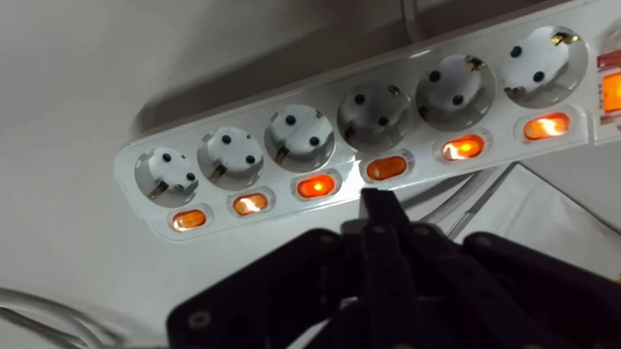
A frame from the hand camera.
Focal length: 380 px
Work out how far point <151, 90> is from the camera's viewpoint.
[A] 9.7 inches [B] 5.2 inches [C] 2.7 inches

[A]

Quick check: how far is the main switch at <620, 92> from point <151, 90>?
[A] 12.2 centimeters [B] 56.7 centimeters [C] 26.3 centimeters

[C]

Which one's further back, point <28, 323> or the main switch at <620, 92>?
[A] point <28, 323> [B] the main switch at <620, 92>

[A]

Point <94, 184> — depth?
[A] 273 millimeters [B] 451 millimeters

[A]

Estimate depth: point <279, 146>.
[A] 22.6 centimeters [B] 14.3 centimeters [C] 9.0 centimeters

[A]

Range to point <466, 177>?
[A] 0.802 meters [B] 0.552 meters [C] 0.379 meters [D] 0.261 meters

[D]

